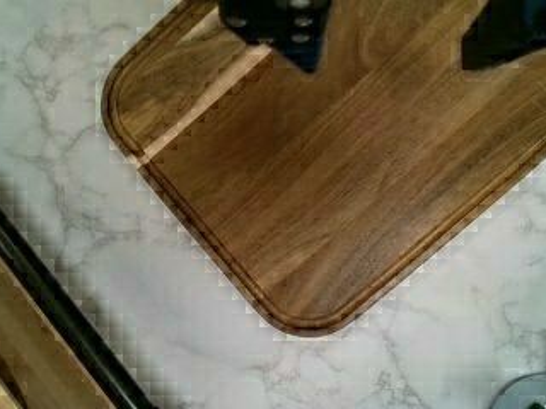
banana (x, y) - Not visible
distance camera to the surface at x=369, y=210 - 44.7cm
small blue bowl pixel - No small blue bowl in view
